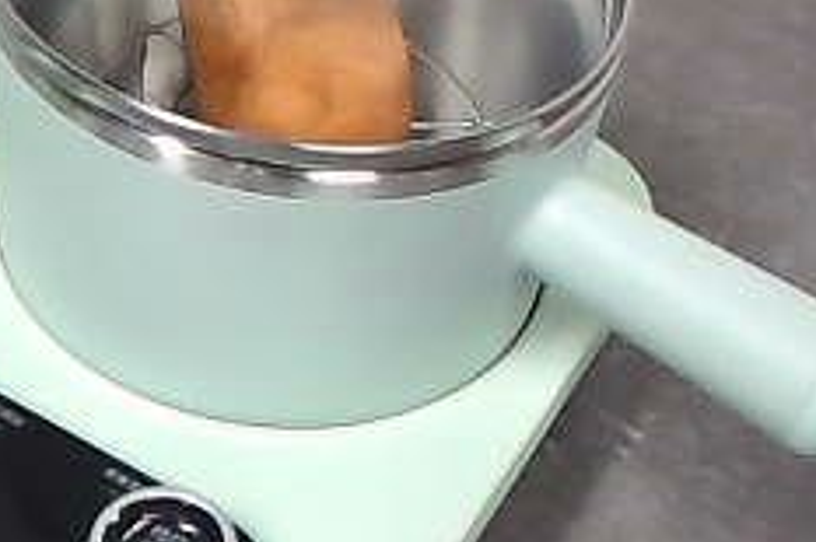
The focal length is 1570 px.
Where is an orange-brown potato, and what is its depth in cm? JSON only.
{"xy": [292, 29], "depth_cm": 37.2}
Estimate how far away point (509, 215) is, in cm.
36.1
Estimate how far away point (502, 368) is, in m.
0.412
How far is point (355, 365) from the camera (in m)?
0.380
